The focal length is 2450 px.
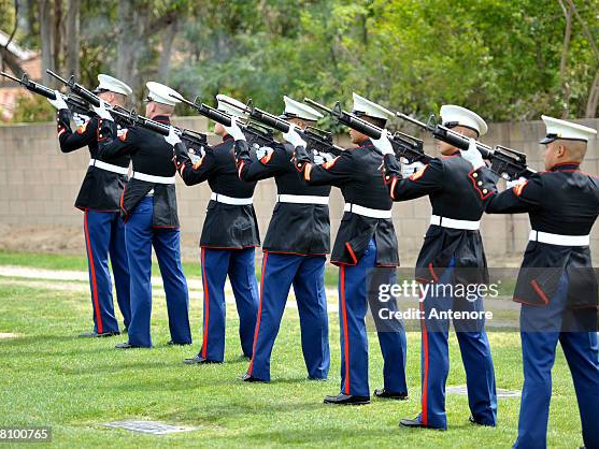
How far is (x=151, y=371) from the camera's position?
19.2m

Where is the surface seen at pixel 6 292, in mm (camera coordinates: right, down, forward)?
(-3488, 814, 29244)

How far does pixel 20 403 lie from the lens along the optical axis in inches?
655

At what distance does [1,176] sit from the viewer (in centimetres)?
4448

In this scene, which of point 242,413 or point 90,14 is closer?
point 242,413

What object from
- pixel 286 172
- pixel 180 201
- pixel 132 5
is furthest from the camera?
pixel 132 5

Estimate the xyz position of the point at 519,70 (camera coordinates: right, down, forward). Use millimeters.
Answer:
(3021, -2115, 33585)

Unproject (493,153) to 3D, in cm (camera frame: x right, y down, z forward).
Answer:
(120, -44, 1515)

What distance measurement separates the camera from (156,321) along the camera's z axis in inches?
976

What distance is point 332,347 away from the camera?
21.9 meters

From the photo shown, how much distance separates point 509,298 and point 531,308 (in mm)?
14482

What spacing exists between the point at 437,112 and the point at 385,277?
1756 cm

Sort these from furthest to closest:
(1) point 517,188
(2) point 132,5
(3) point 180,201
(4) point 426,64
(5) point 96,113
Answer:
(2) point 132,5
(3) point 180,201
(4) point 426,64
(5) point 96,113
(1) point 517,188

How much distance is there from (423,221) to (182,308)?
1311 cm

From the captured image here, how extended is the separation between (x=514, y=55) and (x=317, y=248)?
1550cm

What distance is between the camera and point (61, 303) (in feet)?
89.8

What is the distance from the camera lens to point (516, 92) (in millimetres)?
34273

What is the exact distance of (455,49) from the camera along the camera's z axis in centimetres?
3334

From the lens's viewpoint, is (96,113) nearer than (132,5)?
Yes

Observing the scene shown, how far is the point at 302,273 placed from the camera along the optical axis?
1878cm

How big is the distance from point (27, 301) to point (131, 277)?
20.9 ft

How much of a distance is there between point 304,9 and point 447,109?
31471 mm

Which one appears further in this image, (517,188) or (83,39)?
(83,39)
